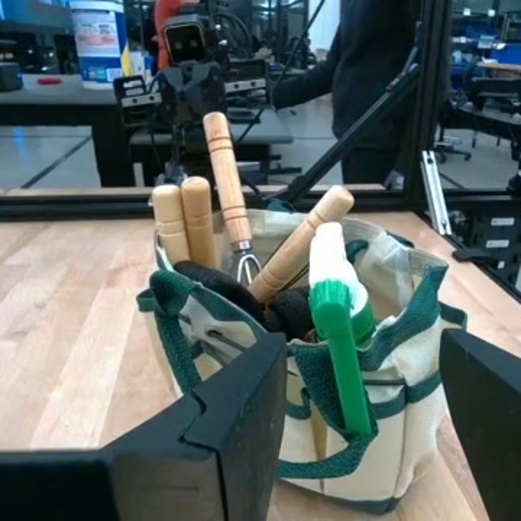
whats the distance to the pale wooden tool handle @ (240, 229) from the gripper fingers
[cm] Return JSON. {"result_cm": 22.5}
